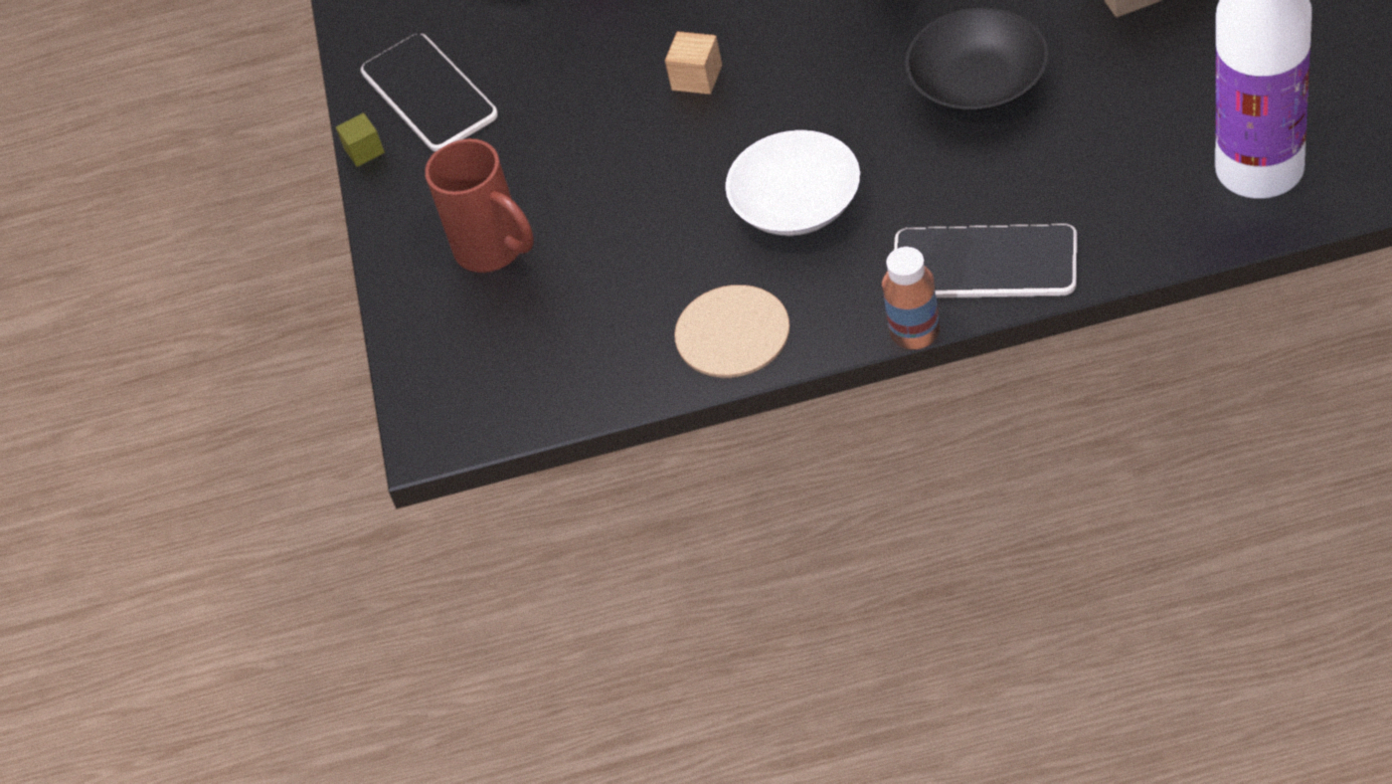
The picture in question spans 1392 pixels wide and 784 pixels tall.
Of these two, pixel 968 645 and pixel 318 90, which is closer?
pixel 968 645

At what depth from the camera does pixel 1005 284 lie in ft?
7.015

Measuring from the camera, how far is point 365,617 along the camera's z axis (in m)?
2.875

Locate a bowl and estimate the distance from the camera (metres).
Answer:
[976, 59], 2.315 metres

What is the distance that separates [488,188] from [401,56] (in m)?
0.314

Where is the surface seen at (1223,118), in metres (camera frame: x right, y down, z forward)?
(0.448, -0.232, 2.116)

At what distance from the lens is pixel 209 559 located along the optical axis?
296.2 centimetres

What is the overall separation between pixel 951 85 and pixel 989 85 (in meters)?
0.036

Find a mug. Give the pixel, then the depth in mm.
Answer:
[476, 206], 2187 mm

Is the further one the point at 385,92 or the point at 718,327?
the point at 385,92

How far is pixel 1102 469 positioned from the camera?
283.8cm

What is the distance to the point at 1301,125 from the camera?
6.931ft

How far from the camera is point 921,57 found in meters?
2.308

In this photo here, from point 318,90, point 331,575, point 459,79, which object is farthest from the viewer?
point 318,90

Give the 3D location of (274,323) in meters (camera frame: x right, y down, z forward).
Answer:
(-0.538, -0.087, 3.178)

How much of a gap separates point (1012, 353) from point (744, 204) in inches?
31.97

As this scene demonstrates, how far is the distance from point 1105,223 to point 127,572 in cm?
135.6

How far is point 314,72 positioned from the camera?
136.09 inches

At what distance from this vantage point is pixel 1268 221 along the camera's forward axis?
214.5cm
